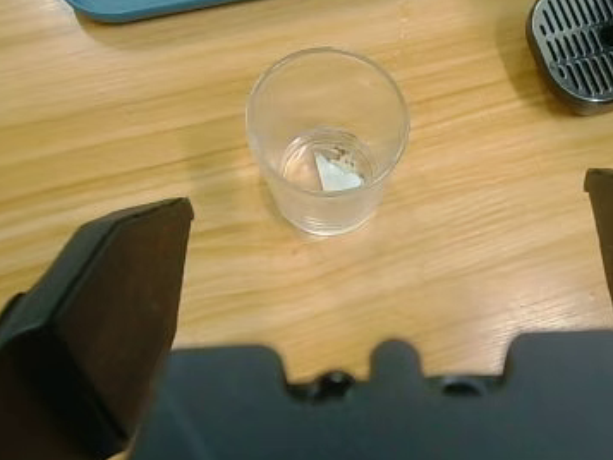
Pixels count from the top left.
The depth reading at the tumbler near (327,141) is thirty-one centimetres.
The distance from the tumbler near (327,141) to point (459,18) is thirteen centimetres.
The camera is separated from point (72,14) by thirty-four centimetres.
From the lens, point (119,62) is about thirty-three centimetres away.
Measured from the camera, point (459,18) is thirty-three centimetres away.
